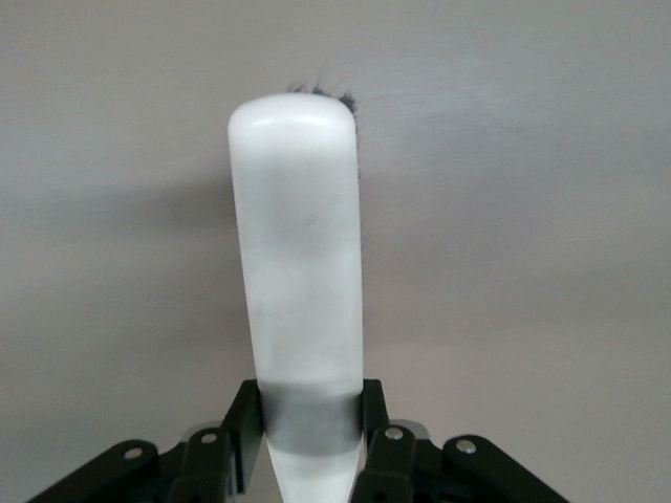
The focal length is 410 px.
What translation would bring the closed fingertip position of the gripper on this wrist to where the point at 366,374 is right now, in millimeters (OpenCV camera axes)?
(30, 24, 117)

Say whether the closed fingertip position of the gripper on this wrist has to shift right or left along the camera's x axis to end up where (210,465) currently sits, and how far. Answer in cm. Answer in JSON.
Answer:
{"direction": "left", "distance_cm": 2.2}

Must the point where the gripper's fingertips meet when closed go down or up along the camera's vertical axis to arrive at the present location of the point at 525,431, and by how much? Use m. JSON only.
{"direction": "down", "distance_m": 0.070}

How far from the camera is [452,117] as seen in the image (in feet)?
0.784

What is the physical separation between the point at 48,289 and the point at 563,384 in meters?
0.361

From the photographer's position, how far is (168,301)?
0.271m

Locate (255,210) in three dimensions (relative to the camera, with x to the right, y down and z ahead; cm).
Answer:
(-2.7, -1.4, 13.5)

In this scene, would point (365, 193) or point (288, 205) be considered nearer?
point (288, 205)

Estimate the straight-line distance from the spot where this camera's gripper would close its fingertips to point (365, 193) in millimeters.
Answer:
132

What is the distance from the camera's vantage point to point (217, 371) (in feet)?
0.931

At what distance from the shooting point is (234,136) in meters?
0.132

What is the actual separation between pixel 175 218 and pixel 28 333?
13.8 cm

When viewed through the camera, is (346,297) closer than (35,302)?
Yes

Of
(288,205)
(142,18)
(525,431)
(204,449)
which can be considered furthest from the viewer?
(525,431)

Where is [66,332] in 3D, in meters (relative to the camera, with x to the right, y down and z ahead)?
(-0.188, 0.055, 0.278)

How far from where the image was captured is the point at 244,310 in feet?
0.900

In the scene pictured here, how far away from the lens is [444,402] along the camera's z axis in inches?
11.28

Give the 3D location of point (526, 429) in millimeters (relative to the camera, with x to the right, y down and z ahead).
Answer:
(137, 128, 292)

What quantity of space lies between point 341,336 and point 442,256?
5.29 inches

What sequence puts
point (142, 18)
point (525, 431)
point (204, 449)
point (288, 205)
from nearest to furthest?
point (204, 449), point (288, 205), point (142, 18), point (525, 431)

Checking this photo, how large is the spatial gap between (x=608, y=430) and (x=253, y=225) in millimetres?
307

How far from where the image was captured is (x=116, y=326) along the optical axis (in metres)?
0.276

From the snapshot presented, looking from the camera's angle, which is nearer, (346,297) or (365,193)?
(346,297)

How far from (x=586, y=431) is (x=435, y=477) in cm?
25.4

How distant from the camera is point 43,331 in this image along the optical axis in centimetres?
27.8

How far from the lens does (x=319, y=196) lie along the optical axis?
0.433 ft

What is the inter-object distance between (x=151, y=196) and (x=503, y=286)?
0.233 m
